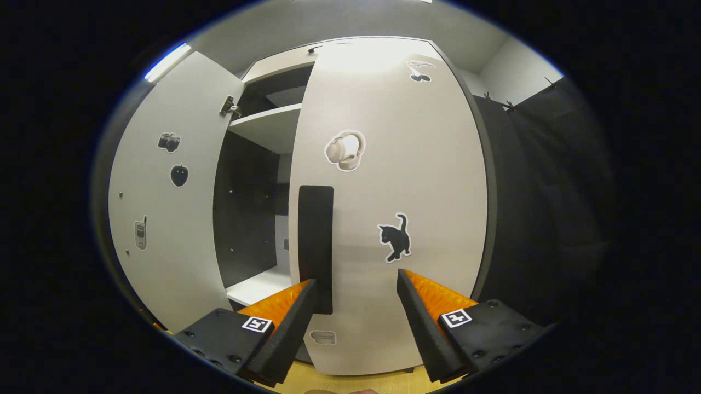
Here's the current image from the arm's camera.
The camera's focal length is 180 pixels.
what is distance of the spot at column 472, row 208 to the camera Seen from the camera, the spot at column 472, row 208 lies at a depth of 7.1 in.
Find the depth of the spot at column 401, row 83. From where the picture was taken, the spot at column 401, row 83 is about 7.9 in away.
How much distance separates the camera from the spot at column 433, row 319? In this image, the depth of the spot at column 433, row 319 is roughly 2.7 in.
What distance separates the spot at column 345, row 249 from the camera? The z-distance from the camera to the spot at column 345, row 249 is 7.4 in.
Can you measure the spot at column 433, row 319 to the spot at column 345, row 249? A string stretched from the spot at column 433, row 319 to the spot at column 345, row 249 would measure 5.2 in.
Give an estimate of the distance between the spot at column 472, row 208 and the spot at column 245, row 181. The distance from the spot at column 472, row 208 to the spot at column 245, row 181 is 20.0 in.
between the spot at column 245, row 181 and the spot at column 498, row 223 which is further from camera Of the spot at column 245, row 181 and the spot at column 498, row 223, the more distant from the viewpoint is the spot at column 245, row 181.
